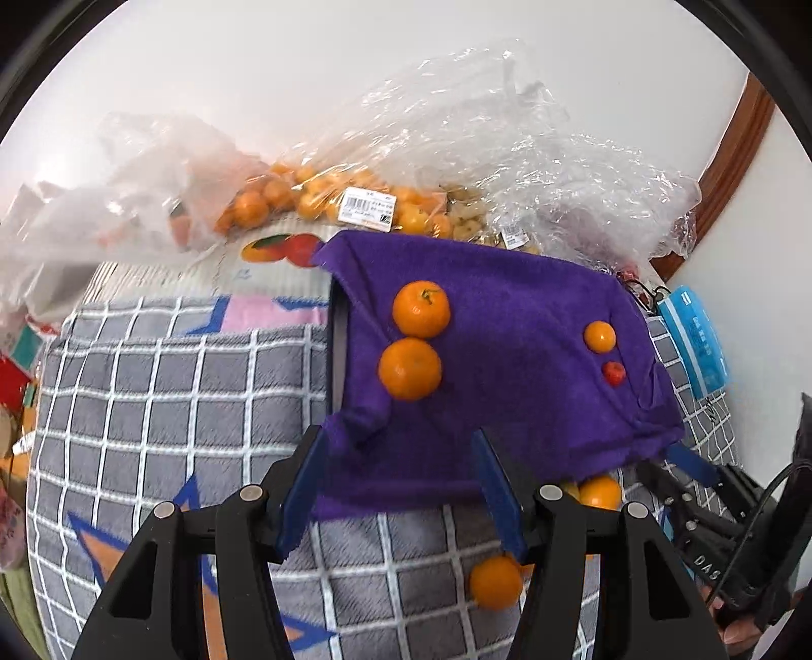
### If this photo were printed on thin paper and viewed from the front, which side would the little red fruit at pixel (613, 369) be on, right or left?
Right.

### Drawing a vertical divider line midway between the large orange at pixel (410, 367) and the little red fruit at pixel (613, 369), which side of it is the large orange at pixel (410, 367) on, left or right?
Left.

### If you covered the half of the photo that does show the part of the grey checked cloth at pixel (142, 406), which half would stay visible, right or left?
Right.

